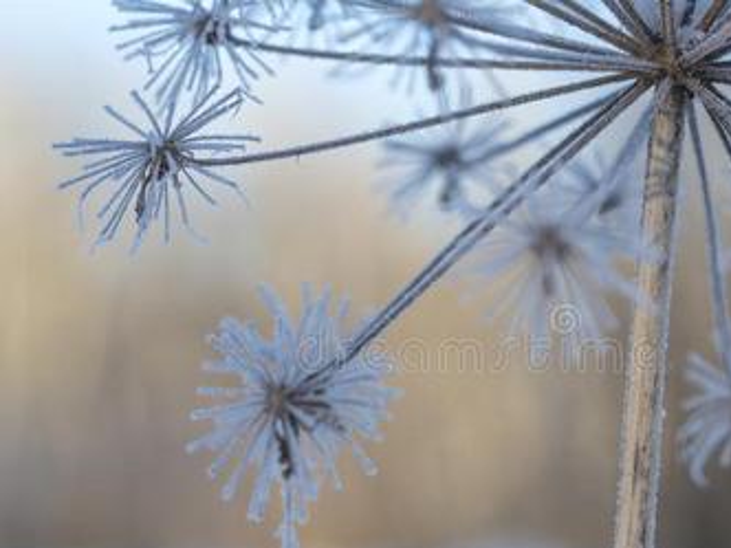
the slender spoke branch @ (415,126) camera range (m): 0.30
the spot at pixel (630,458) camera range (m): 0.29
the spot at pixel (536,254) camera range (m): 0.28
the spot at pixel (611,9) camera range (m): 0.31
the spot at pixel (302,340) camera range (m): 0.30
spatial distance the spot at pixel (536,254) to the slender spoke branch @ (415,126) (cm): 3
